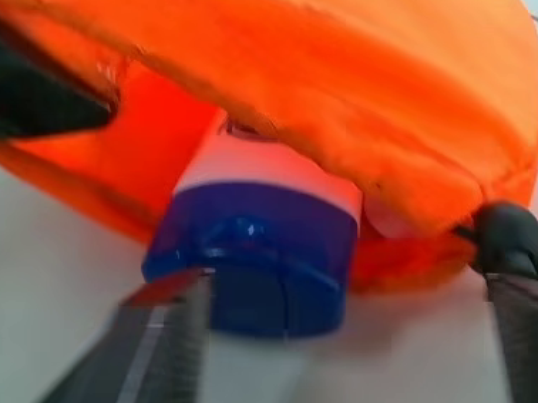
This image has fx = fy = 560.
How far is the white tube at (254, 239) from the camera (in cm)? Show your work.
Real size ≈ 4.5 cm
Edge pixels: (170, 200), (347, 282)
Size in the image = √((347 − 170)² + (282 − 200)²) = 195 px
Depth = focal length × real size ÷ size in the image = 560 × 4.5 ÷ 195 = 12.9 cm
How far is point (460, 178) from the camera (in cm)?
11.5
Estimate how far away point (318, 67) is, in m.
0.11
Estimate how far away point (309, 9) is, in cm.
11.0
